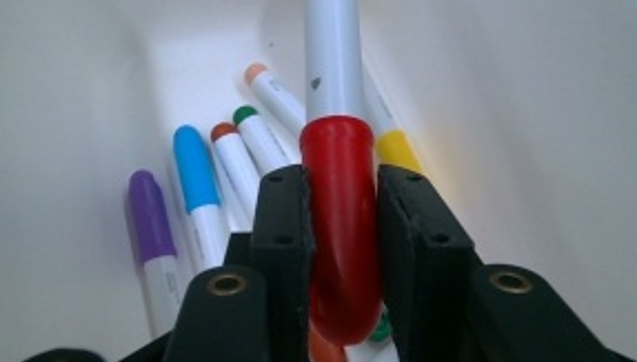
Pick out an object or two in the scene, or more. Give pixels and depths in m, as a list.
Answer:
- red-capped marker (336, 203): 0.097 m

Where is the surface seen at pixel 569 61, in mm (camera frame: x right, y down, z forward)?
(83, -40, 162)

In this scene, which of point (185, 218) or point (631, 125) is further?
point (185, 218)

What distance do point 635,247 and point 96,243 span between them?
201 mm

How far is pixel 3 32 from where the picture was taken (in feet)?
0.492

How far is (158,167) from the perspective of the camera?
249mm

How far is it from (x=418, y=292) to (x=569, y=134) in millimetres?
124

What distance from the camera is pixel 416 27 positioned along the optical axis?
0.814 feet

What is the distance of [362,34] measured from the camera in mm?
283

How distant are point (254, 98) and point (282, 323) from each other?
0.692ft

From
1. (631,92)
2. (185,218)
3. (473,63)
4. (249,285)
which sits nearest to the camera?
(249,285)

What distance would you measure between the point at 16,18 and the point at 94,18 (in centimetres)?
7.5

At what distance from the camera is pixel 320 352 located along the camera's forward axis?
208 mm

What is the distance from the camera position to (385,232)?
0.092 meters

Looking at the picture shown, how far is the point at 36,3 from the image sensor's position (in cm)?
18.7

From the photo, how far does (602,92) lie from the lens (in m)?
0.152

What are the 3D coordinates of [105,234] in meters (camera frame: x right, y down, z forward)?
(-0.096, 0.024, 0.215)

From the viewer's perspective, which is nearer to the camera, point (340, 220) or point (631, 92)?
point (340, 220)
